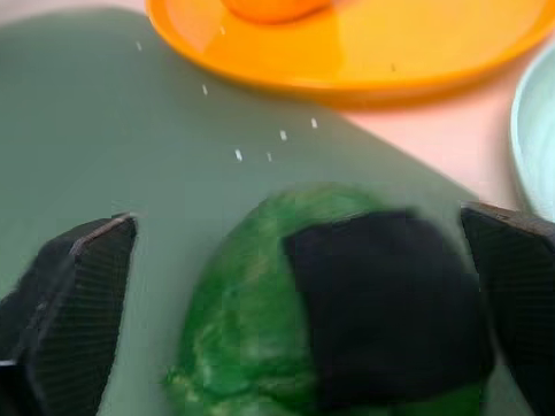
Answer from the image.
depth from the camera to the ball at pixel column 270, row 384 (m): 0.071
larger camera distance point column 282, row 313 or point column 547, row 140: point column 547, row 140
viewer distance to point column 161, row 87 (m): 0.195
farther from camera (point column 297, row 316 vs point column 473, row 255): point column 473, row 255
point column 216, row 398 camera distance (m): 0.076
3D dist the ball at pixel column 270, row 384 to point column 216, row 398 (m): 0.011
